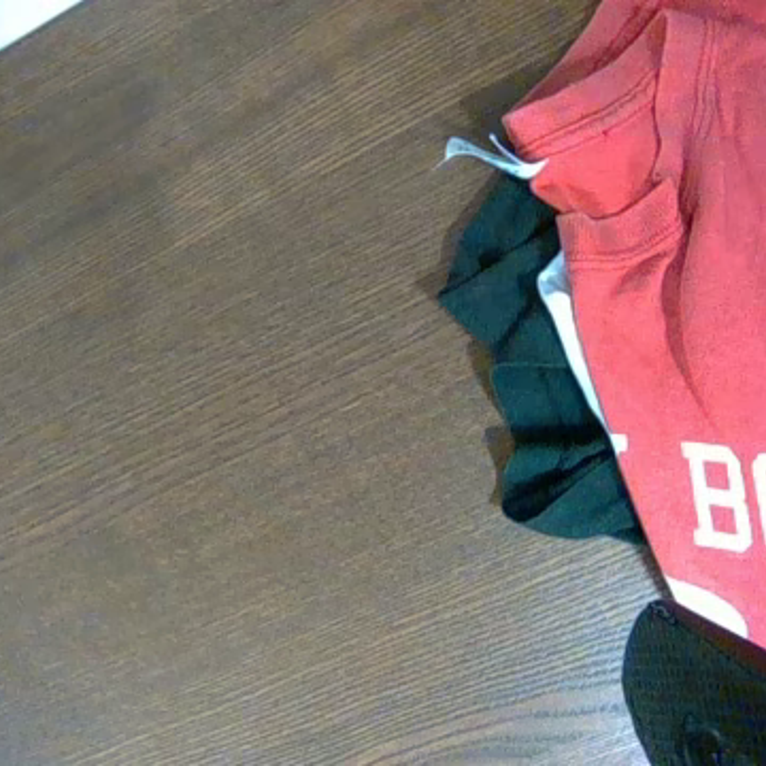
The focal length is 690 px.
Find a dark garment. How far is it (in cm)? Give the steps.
Location: (562, 492)
Opposite edges: (483, 205), (573, 537)
Apparent span = √((573 - 483)² + (537 - 205)²) = 344 px
Real span ≈ 14.9 cm
Distance from the camera = focal length × real span / apparent span = 690 × 14.9 / 344 = 29.9 cm
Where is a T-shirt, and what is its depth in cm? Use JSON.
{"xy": [762, 179], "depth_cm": 26.9}
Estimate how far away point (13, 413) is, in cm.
35.1
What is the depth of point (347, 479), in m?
0.316
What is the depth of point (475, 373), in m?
0.309
